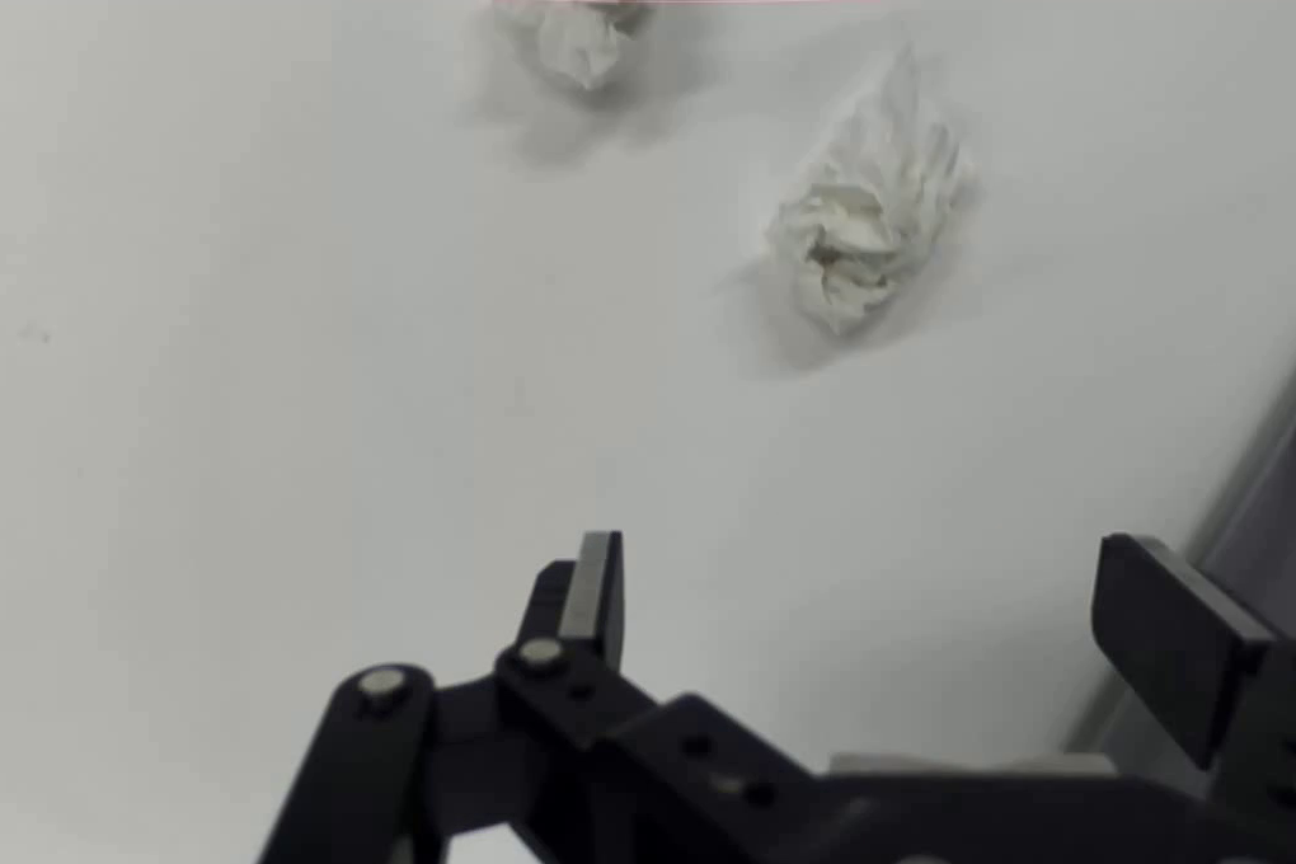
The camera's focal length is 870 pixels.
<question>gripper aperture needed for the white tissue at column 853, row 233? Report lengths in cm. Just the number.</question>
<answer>4.3</answer>
